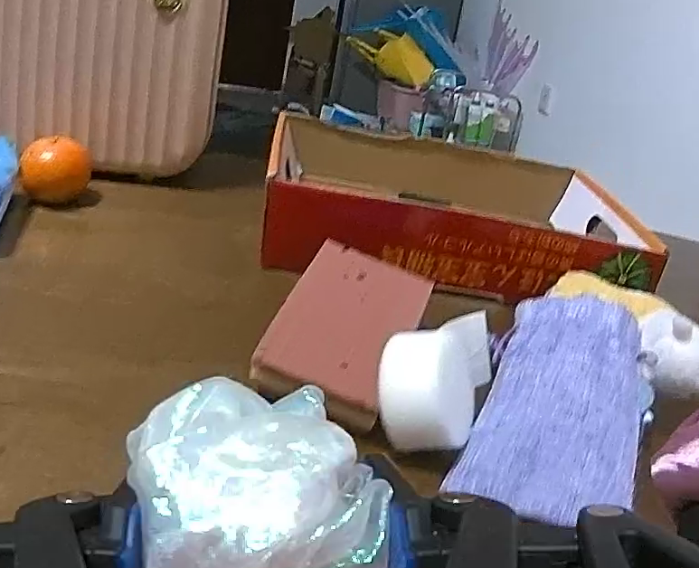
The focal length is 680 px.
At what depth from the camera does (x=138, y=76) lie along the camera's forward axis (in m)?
0.564

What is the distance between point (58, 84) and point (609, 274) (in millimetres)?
503

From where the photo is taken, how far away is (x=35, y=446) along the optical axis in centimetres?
28.8

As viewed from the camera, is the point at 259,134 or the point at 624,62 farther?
the point at 624,62

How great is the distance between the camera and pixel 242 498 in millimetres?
109

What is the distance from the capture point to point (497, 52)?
245.5 cm

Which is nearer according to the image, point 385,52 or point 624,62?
point 624,62

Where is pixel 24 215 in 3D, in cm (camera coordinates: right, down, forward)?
(-26.3, -5.8, 50.5)

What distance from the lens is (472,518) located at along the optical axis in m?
0.099

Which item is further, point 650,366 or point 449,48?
point 449,48

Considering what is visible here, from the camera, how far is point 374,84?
304.3 centimetres

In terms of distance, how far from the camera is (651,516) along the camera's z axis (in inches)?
12.97

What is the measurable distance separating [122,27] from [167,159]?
131 mm

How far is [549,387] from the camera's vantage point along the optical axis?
338 millimetres

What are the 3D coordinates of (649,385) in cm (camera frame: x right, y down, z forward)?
(18.7, 6.1, 38.7)

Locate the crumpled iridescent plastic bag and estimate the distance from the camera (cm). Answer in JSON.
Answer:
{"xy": [256, 514], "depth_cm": 10.8}

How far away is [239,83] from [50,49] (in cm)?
451.1

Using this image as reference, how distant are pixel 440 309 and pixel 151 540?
40.6cm
